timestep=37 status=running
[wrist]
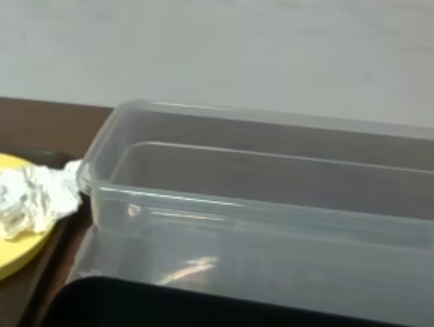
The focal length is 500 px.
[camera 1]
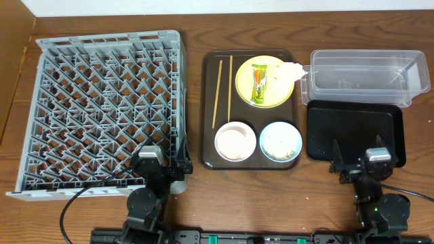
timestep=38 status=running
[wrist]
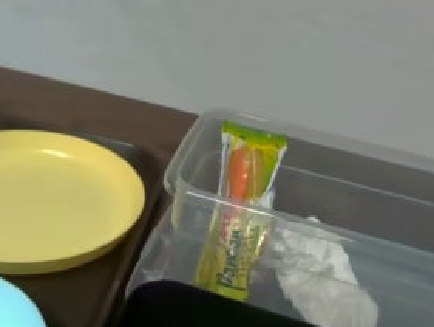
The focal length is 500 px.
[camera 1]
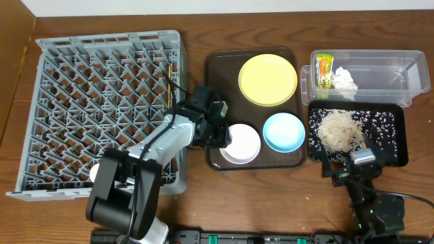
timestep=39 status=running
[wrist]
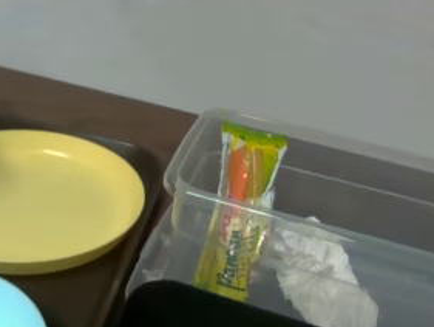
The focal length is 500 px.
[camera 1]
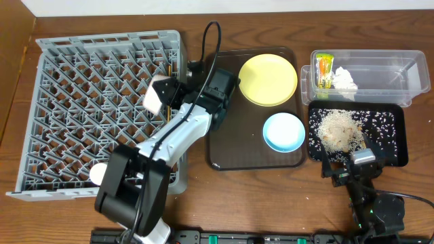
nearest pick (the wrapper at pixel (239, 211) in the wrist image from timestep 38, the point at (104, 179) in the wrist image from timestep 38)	the wrapper at pixel (239, 211) in the wrist image from timestep 38
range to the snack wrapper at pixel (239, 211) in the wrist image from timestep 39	30.7 cm
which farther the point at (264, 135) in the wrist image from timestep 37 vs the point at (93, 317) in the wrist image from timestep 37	the point at (264, 135) in the wrist image from timestep 37
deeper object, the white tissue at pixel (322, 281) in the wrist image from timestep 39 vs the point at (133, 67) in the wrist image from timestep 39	the point at (133, 67) in the wrist image from timestep 39
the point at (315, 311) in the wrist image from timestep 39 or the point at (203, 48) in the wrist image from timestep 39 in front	the point at (315, 311) in the wrist image from timestep 39
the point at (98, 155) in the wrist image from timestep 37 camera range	29.8 cm
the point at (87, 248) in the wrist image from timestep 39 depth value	35.4 cm
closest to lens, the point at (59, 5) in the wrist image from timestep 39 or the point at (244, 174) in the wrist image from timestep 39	the point at (244, 174) in the wrist image from timestep 39
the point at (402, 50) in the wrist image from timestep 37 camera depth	56.8 cm
